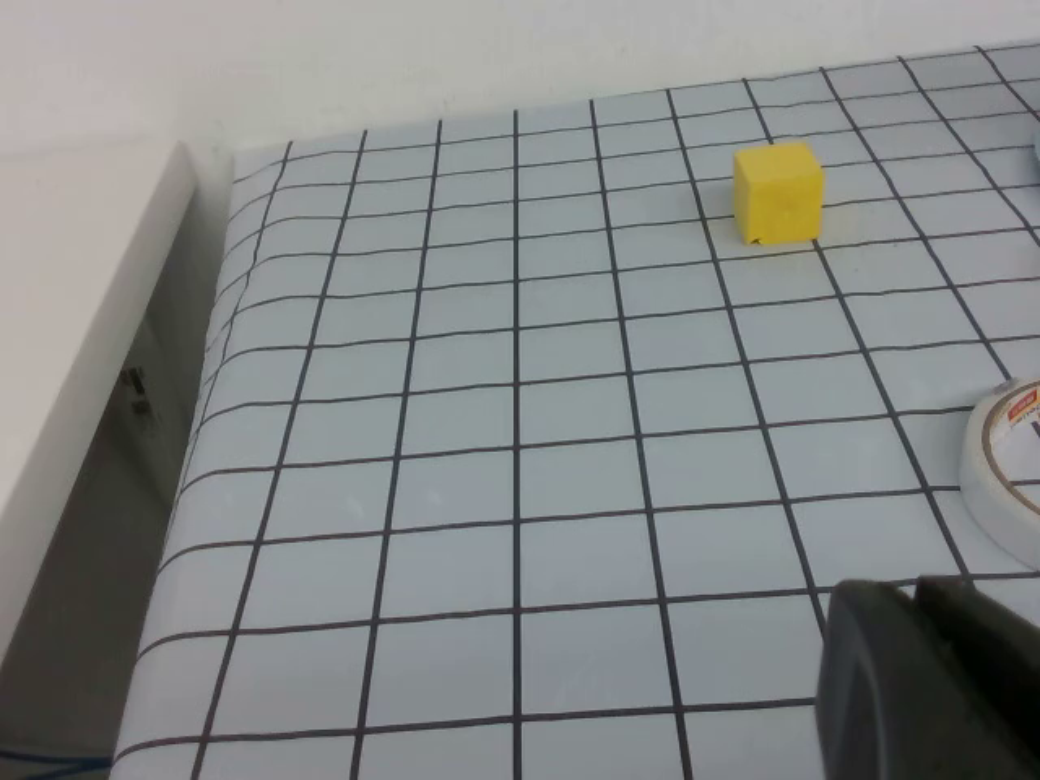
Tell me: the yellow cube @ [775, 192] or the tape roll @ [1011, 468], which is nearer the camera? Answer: tape roll
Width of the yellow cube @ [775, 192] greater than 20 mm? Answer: Yes
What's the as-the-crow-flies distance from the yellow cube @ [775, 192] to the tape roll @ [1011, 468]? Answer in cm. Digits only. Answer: 17.7
